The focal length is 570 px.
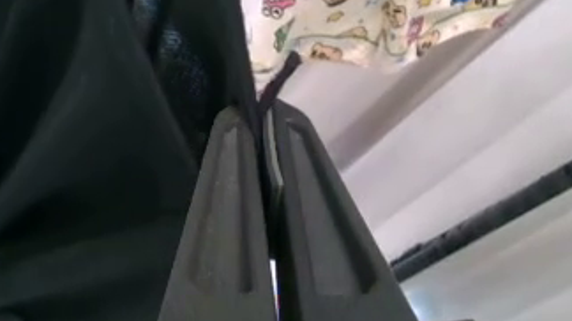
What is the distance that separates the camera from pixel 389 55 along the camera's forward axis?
768 mm

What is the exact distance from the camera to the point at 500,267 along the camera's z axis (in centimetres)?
112.1

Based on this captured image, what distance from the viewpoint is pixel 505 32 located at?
0.971m

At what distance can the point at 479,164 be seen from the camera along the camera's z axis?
1.073 metres

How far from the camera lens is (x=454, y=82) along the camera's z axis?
1.054 meters

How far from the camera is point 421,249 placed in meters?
0.811

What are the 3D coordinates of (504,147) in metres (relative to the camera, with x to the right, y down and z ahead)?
(0.368, -0.025, 1.034)

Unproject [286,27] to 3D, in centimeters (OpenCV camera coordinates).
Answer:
(-0.1, -16.3, 69.6)

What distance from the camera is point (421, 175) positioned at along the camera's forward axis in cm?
114.6

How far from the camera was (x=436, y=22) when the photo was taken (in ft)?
2.452

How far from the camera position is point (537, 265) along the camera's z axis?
42.39 inches
